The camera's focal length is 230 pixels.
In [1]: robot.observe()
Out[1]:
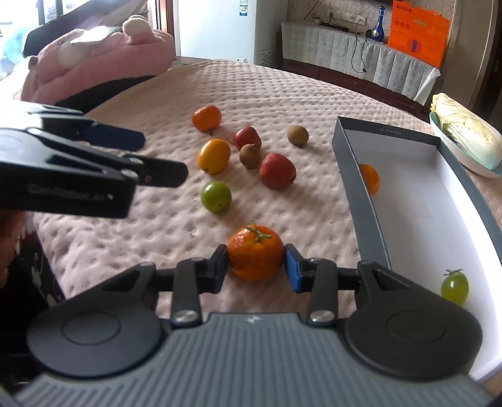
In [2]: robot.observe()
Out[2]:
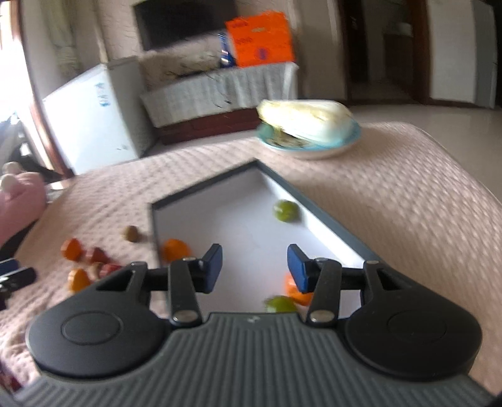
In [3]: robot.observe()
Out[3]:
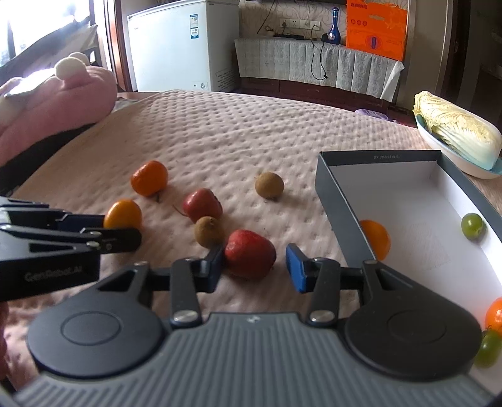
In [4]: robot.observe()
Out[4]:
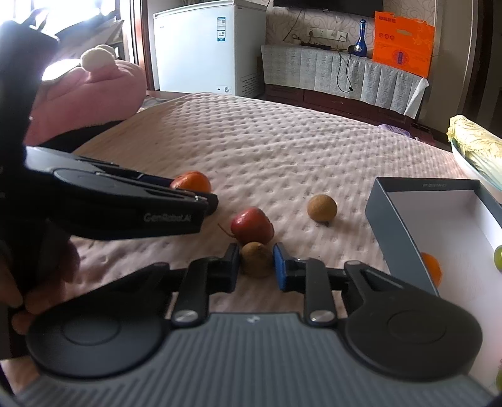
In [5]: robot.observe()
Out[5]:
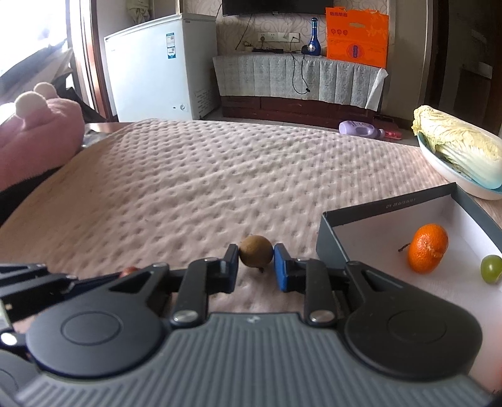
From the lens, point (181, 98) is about 61.1 inches away.
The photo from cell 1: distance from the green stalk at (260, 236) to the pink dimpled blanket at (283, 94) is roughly 13.5 inches
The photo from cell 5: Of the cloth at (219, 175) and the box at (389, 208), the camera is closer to the box.
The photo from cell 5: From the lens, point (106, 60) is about 61.3 inches away.
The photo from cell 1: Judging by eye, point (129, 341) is 1.6 inches from the camera.
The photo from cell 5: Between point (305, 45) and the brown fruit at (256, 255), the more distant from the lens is point (305, 45).
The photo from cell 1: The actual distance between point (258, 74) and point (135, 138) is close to 15.4 inches.
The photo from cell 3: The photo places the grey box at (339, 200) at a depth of 6.6 inches.
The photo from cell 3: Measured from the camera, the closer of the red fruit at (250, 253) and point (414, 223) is the red fruit at (250, 253).
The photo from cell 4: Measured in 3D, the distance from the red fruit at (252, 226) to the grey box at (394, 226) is 4.3 inches.
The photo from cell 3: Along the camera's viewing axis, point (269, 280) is 6.1 inches out.
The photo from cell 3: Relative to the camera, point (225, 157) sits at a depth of 10.9 inches.
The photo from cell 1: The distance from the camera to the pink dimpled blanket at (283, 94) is 15.8 inches.
